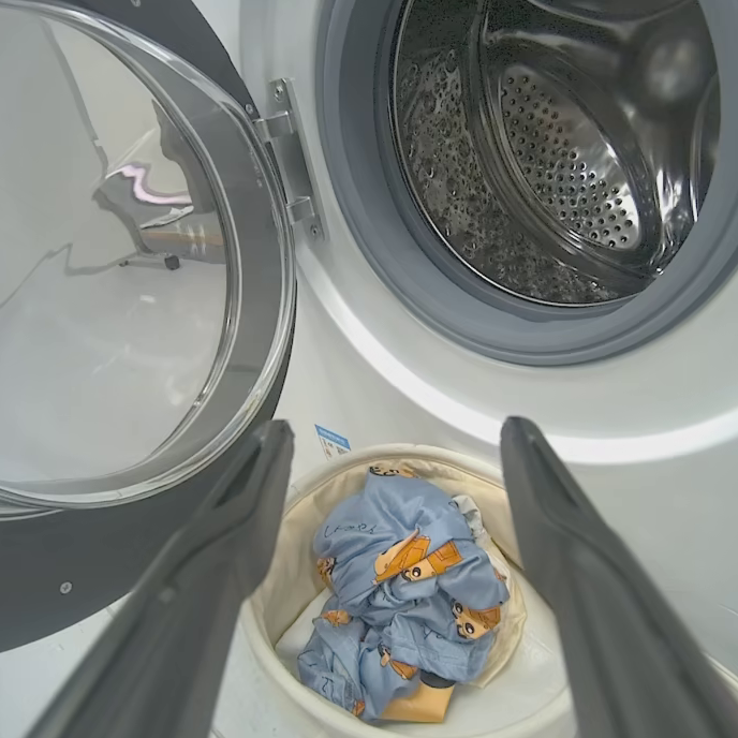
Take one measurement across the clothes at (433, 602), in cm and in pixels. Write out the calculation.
True span ≈ 14.4 cm
Edge pixels: (329, 589), (506, 612)
Span in the image = √((506 - 329)² + (612 - 589)²) = 178 px
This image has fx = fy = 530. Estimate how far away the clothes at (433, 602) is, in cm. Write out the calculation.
Depth = focal length · true span / span in the image = 530 · 14.4 / 178 = 42.9 cm
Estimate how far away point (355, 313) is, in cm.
53.0
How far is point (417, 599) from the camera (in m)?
0.391
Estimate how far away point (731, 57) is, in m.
0.238
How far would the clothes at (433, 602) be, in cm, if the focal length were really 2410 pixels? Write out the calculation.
Depth = focal length · true span / span in the image = 2410 · 14.4 / 178 = 195.0 cm
